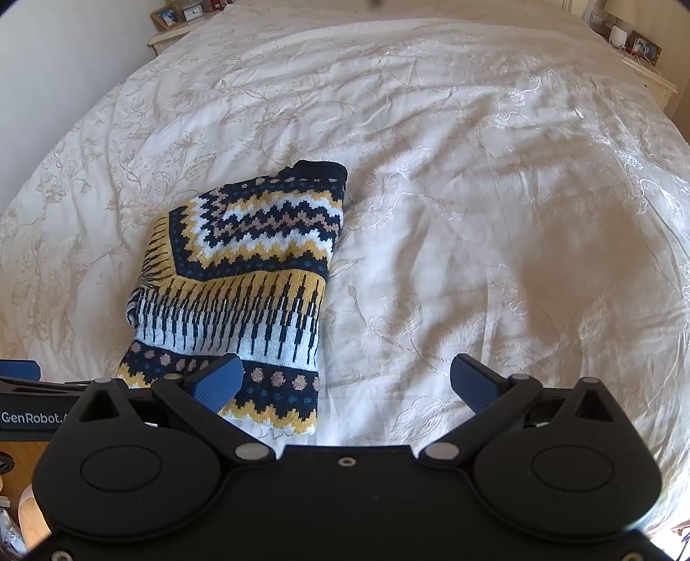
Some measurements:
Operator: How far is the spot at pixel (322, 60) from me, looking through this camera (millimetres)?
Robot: 576
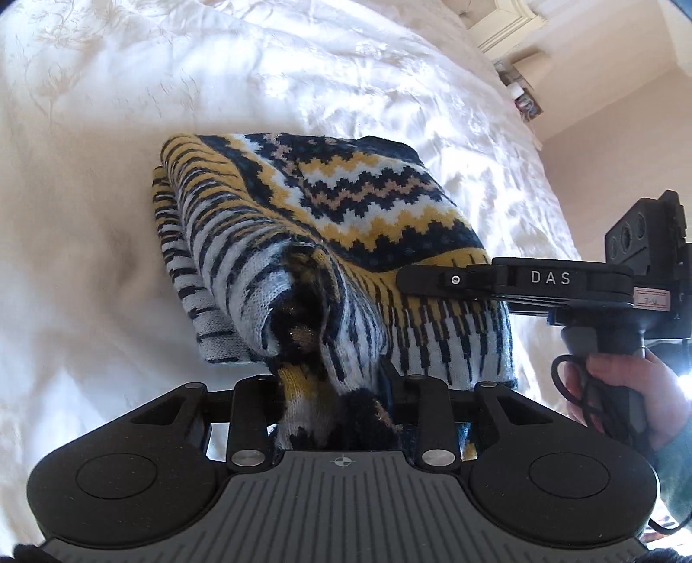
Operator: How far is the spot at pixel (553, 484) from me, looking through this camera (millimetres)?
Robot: 45
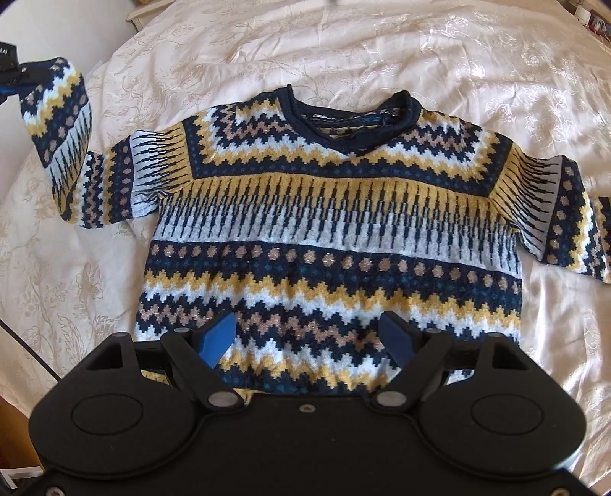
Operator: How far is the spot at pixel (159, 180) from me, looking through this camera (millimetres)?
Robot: 316
